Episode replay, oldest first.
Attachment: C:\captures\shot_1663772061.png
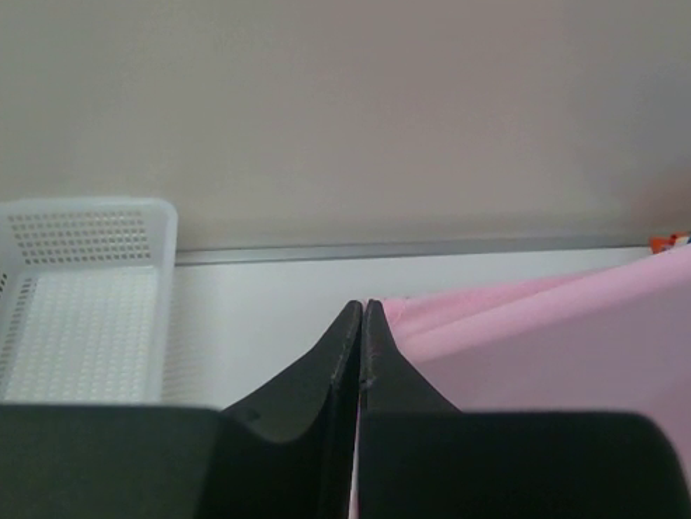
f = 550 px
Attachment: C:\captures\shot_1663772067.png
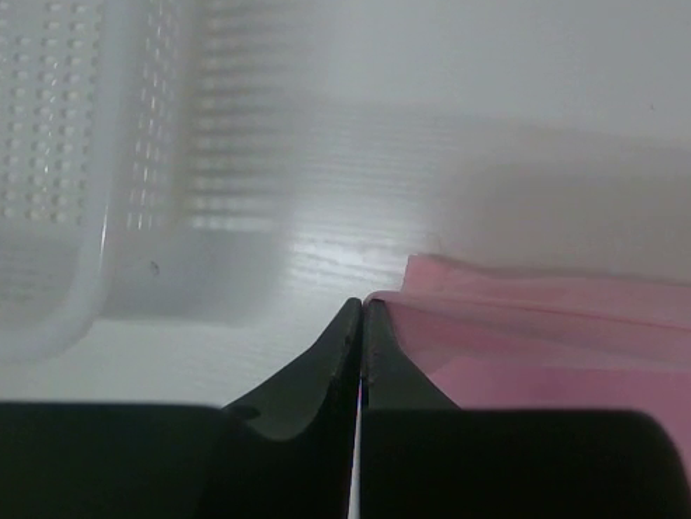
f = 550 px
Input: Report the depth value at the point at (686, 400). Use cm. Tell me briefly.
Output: Estimated at 24.2 cm.
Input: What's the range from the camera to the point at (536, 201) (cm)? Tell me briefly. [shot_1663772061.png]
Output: It's about 84.0 cm away.
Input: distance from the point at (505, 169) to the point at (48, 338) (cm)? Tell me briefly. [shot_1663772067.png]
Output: Looks like 20.6 cm.
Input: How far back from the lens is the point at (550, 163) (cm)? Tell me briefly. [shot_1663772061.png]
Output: I'd estimate 77.5 cm.
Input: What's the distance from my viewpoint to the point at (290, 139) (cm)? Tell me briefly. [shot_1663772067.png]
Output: Roughly 28.5 cm.
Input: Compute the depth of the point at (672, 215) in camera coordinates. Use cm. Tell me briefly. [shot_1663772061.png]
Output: It's roughly 90.8 cm from the lens.
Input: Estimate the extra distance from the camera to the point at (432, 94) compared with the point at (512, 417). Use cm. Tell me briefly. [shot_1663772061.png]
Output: About 62.7 cm.
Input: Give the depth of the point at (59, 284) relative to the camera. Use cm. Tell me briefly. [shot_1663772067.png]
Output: Approximately 31.0 cm.
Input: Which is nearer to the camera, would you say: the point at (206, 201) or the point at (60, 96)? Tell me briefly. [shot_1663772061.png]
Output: It looks like the point at (60, 96) is nearer.
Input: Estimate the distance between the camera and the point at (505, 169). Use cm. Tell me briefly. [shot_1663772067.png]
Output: 26.5 cm from the camera.
